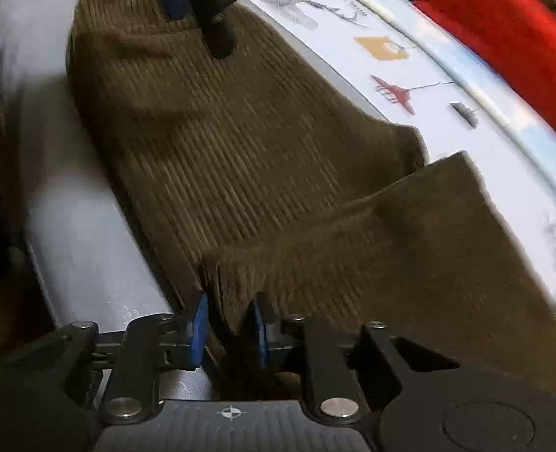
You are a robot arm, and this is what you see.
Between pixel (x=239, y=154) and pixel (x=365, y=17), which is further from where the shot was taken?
pixel (x=365, y=17)
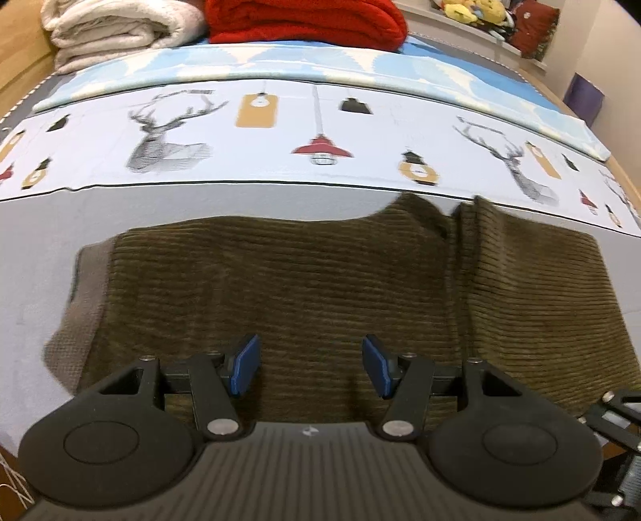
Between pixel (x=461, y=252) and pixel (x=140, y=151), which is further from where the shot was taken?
pixel (x=140, y=151)
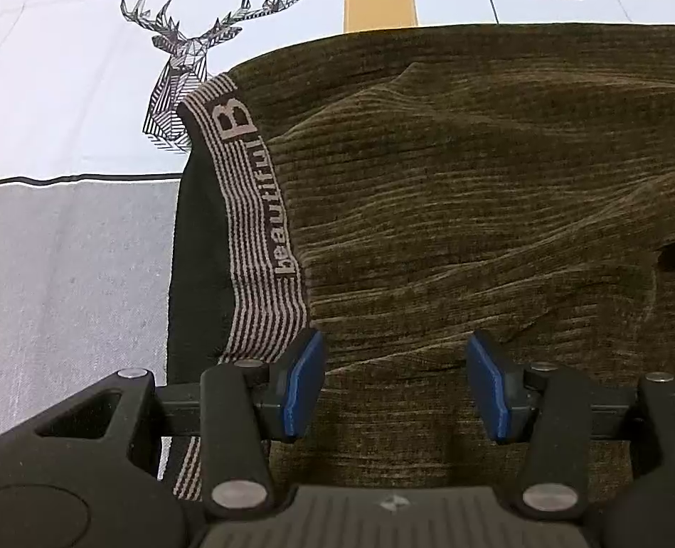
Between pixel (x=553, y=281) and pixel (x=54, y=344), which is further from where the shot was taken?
pixel (x=54, y=344)
